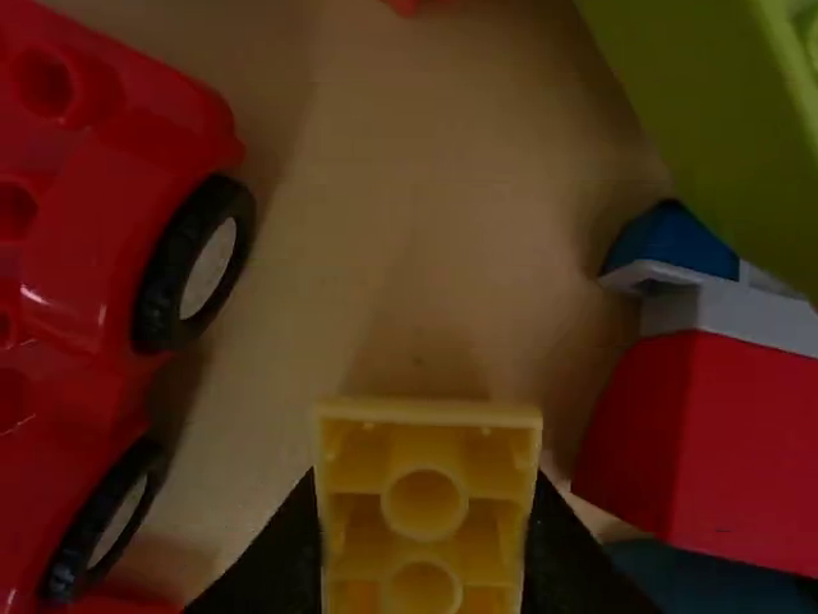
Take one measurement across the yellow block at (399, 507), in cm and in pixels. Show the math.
True span ≈ 3.1 cm
Edges: (318, 504), (529, 513)
Span in the image = √((529 − 318)² + (513 − 504)²) = 211 px
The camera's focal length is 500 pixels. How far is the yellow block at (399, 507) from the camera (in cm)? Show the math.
Distance = focal length × true span / span in the image = 500 × 3.1 / 211 = 7.3 cm
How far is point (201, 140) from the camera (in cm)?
6.3
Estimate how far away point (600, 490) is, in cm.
8.5
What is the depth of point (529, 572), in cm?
7.4
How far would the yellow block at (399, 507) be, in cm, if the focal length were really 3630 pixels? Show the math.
Distance = focal length × true span / span in the image = 3630 × 3.1 / 211 = 53.3 cm
